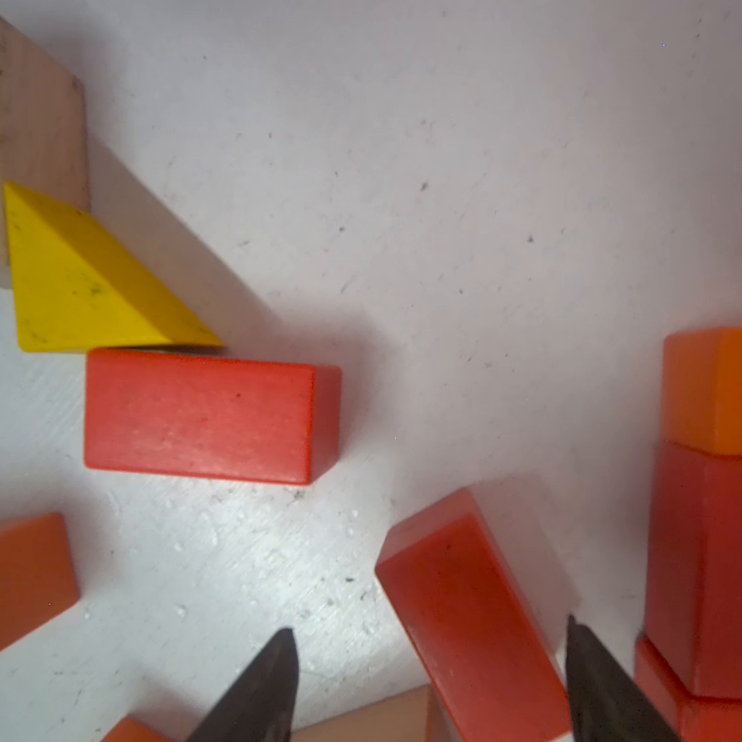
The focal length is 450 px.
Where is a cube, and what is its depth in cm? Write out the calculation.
Location: (733, 507)
Edges: (719, 697), (737, 457)
Apparent span = √((737 − 719)² + (697 − 457)²) = 241 px
Real span ≈ 5.7 cm
Depth = focal length × real span / apparent span = 450 × 5.7 / 241 = 10.6 cm
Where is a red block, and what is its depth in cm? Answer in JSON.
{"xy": [180, 416], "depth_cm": 11.3}
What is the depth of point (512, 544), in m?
0.142
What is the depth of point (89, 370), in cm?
11.4
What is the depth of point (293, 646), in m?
0.092
